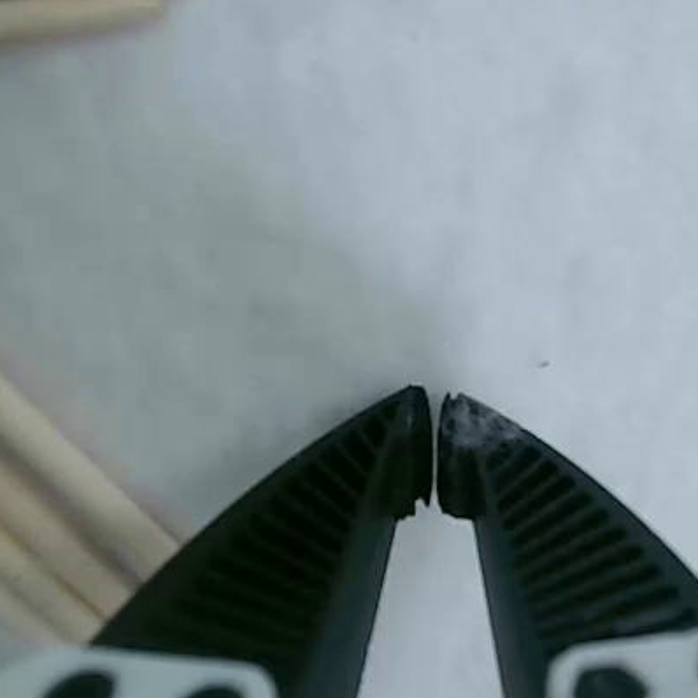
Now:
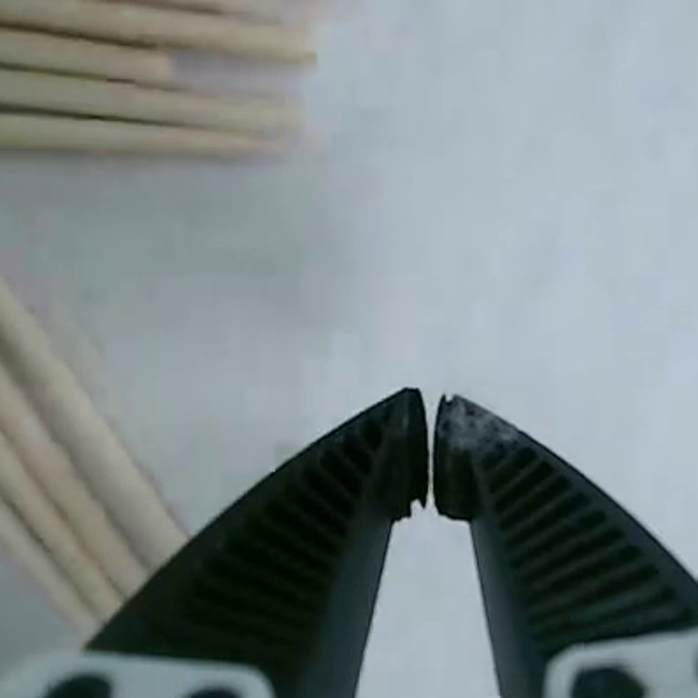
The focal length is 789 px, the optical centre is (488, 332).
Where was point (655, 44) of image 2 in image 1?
out of view
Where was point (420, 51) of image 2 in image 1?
out of view
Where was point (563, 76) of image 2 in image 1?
out of view
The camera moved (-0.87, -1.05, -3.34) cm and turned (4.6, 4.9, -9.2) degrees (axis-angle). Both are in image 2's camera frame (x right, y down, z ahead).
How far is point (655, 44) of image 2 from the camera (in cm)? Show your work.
In image 1: out of view, so can't triangulate
Depth by eye: about 16.2 cm
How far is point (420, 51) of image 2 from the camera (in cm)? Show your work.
In image 1: out of view, so can't triangulate
Depth by eye: about 15.0 cm
